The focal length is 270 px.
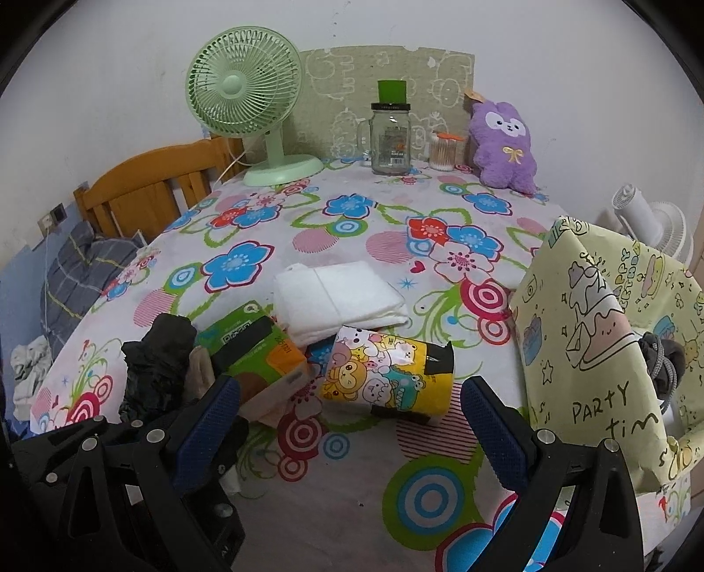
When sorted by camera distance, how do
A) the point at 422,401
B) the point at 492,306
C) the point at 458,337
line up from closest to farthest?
1. the point at 422,401
2. the point at 458,337
3. the point at 492,306

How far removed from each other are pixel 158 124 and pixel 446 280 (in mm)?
877

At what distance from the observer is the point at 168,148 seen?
554mm

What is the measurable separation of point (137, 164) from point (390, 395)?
3.159ft

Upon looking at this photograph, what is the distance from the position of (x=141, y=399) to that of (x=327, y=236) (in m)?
0.25

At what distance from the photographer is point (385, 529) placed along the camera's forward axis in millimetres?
102

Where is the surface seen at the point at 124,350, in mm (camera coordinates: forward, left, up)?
(135, 154, -34)

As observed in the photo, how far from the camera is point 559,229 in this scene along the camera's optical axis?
0.392 ft

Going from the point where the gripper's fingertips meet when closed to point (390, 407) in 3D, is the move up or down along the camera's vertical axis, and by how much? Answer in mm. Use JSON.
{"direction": "down", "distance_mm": 20}

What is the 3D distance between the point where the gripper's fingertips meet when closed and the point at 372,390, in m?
0.02

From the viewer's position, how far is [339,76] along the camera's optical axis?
443 millimetres

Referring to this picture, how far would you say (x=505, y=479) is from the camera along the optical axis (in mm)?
62

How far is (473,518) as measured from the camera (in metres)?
0.10

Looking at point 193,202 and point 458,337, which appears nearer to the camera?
point 458,337

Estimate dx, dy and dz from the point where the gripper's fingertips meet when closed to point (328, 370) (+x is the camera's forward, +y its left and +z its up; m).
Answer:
(0.022, 0.014, -0.003)

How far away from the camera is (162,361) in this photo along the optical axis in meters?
0.15

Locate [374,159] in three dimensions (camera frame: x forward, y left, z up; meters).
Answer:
(0.452, -0.046, 0.262)

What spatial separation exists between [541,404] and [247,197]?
491 mm

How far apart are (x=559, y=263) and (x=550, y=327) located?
1.45 inches

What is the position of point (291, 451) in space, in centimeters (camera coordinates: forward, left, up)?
(13.8, 3.4, -8.7)

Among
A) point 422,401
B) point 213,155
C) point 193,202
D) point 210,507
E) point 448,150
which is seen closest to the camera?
point 210,507

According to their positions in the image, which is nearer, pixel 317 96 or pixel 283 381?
pixel 283 381

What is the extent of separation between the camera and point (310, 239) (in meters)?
0.30

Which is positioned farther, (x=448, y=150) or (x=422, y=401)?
(x=448, y=150)

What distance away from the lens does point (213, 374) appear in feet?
0.47

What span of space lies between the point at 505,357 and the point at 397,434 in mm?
98

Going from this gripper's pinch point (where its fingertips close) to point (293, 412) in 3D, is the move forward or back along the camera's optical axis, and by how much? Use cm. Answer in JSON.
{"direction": "forward", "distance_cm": 2.7}
